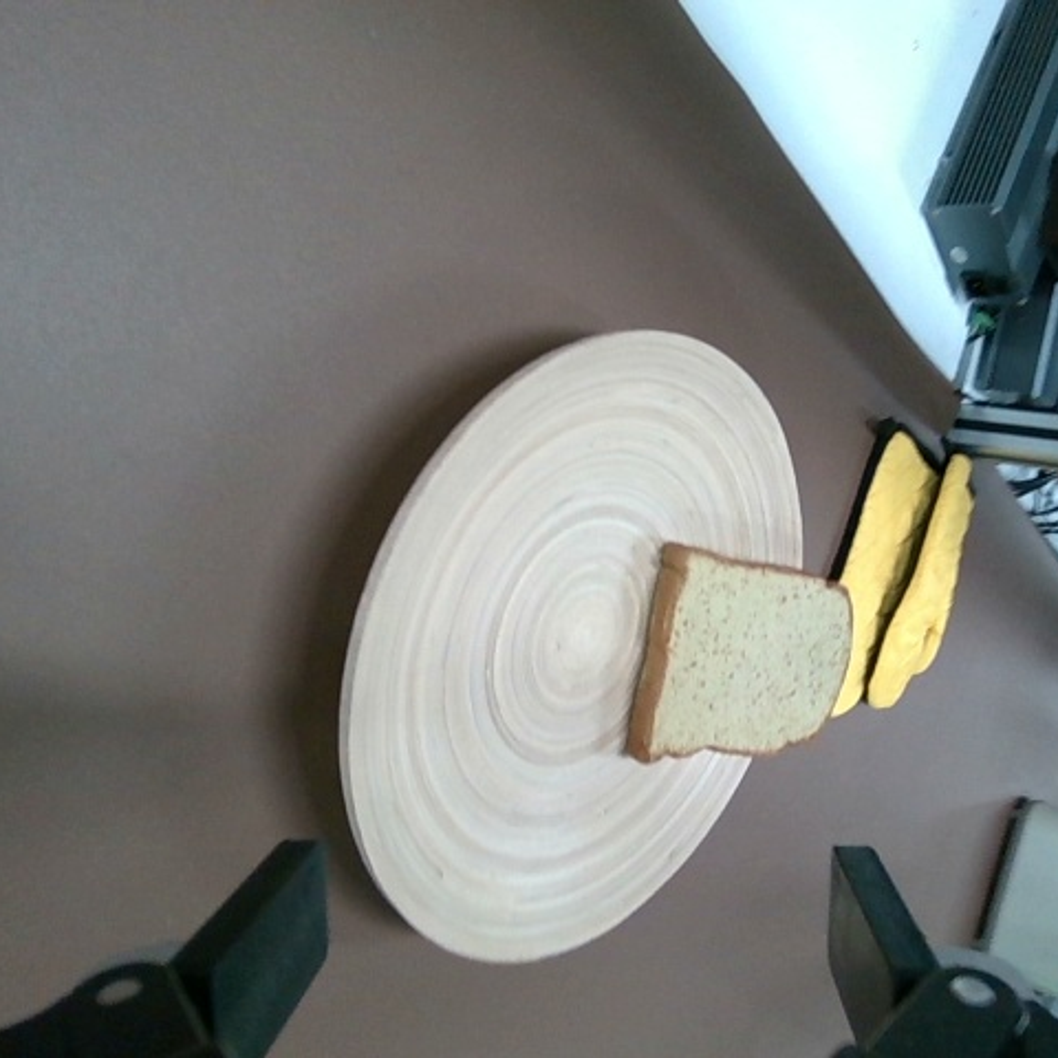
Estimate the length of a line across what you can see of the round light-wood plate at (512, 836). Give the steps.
Actual span ≈ 28.8 cm
Opposite edges: (481, 957), (646, 330)
Span in pixels = sqrt((646 - 481)^2 + (957 - 330)^2) = 648 px
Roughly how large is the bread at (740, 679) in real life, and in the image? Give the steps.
Actual span ≈ 10.7 cm
Opposite edges: (727, 752), (762, 566)
Span in pixels = sqrt((762 - 727)^2 + (752 - 566)^2) = 189 px
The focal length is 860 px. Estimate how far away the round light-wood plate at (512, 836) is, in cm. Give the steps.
Distance = focal length * actual span / span in pixels = 860 * 28.8 / 648 = 38.2 cm
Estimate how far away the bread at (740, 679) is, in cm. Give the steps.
Distance = focal length * actual span / span in pixels = 860 * 10.7 / 189 = 48.7 cm
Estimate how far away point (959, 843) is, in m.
1.045
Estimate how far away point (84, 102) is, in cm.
23.6
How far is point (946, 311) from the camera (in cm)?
71.3
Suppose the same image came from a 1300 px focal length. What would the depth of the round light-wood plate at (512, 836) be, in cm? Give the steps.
Distance = focal length * actual span / span in pixels = 1300 * 28.8 / 648 = 57.8 cm
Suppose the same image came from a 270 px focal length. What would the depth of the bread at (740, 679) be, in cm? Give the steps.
Distance = focal length * actual span / span in pixels = 270 * 10.7 / 189 = 15.3 cm
